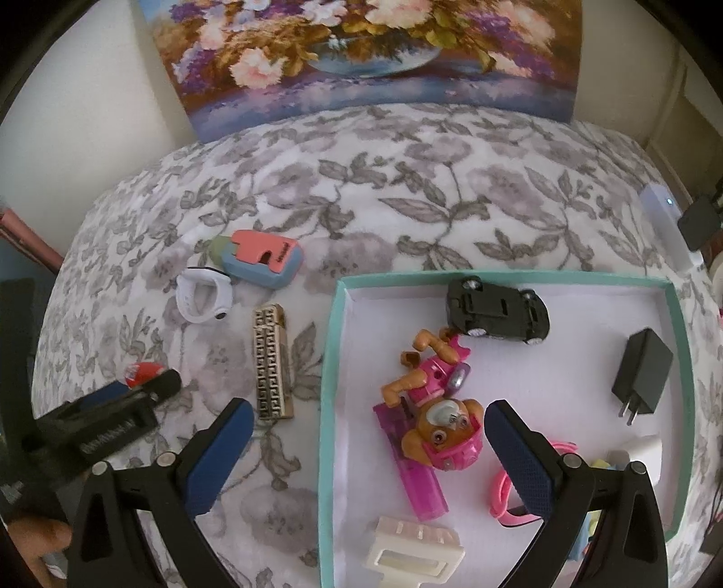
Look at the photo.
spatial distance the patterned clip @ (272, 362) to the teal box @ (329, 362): 1.8in
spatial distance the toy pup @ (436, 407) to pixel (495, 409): 1.6in
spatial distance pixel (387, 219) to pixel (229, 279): 5.6in
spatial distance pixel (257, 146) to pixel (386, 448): 14.8in
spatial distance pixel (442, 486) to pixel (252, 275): 8.0in
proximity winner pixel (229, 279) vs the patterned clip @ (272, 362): the patterned clip @ (272, 362)
